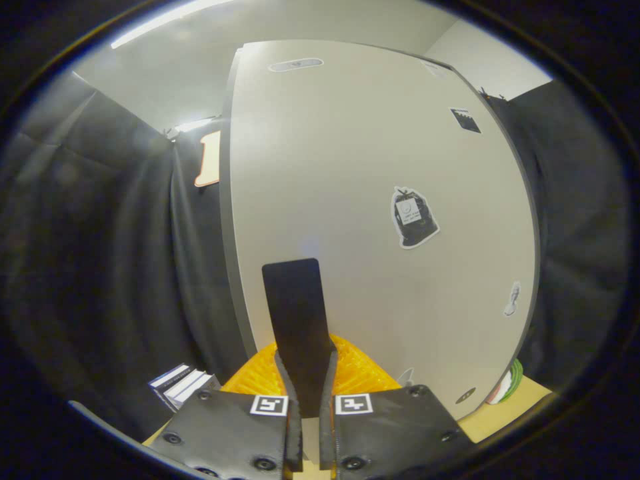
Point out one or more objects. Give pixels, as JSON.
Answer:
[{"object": "orange basket", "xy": [361, 373]}, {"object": "cloth wall", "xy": [101, 254]}, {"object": "cabinet door", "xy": [375, 219]}, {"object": "desk", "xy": [509, 407]}]

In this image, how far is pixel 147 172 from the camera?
58.9cm

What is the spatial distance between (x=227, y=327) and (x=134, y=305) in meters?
0.343

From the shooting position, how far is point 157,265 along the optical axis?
0.602m

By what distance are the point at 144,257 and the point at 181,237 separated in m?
0.165

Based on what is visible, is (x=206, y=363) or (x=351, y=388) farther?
(x=206, y=363)

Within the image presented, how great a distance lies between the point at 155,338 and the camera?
49.9cm

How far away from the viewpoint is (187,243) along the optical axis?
2.223 ft

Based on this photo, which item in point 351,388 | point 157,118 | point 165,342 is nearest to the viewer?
point 351,388

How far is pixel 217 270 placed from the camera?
0.675 meters

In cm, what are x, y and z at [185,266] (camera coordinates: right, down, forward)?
(-47.9, 10.3, 66.7)

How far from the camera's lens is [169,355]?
0.508 metres

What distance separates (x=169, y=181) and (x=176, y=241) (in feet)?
0.928

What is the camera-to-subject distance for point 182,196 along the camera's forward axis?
27.24 inches

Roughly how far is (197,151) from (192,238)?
0.411m

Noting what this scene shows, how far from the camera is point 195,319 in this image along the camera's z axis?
64.3 centimetres

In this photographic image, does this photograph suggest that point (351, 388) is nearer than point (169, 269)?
Yes

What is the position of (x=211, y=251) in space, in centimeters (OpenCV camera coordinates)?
(-36.9, 4.0, 68.1)
